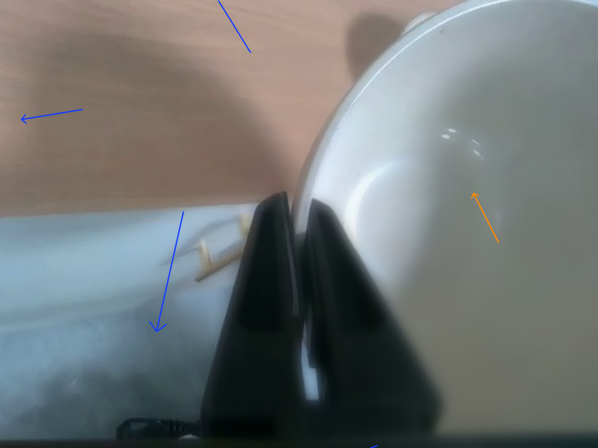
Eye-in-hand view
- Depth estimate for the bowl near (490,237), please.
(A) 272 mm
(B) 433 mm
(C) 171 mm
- C
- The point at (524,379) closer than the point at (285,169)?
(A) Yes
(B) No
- A
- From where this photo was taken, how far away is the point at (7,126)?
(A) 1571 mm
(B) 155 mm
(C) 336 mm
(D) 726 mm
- B
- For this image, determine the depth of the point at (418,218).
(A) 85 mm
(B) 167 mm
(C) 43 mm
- B
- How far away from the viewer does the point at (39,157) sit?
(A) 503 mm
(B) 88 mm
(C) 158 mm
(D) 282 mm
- C
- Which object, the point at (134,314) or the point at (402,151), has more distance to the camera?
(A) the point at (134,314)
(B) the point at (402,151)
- A
